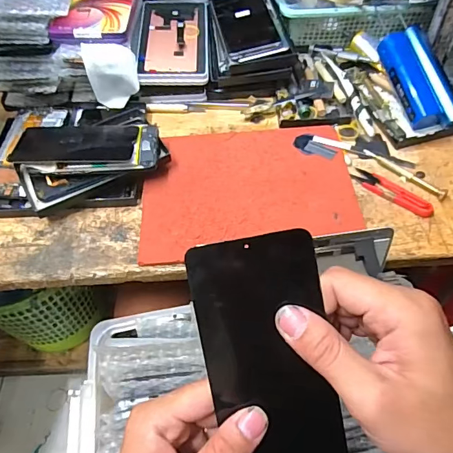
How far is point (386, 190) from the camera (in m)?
0.505
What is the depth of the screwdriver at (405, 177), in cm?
52.2
